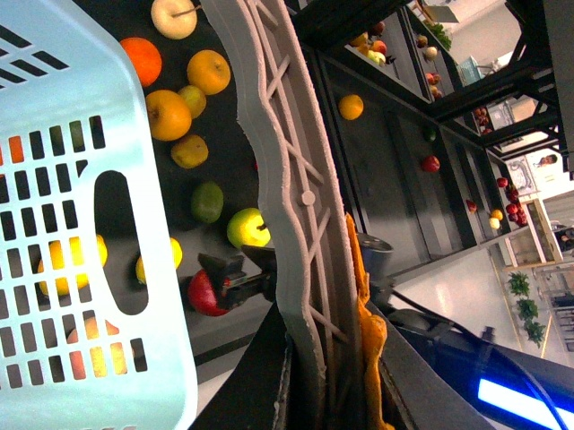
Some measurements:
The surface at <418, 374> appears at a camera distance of 6 centimeters.
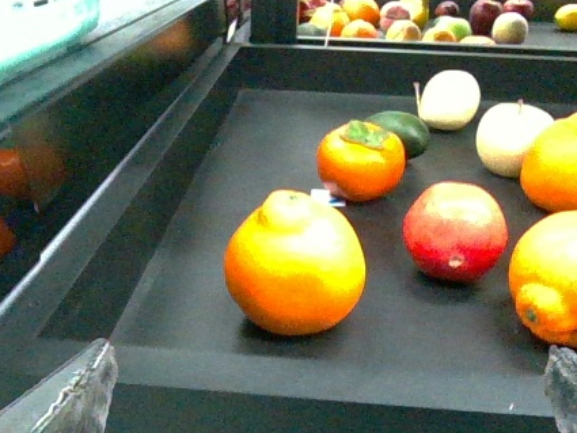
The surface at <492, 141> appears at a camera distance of 59 centimeters.
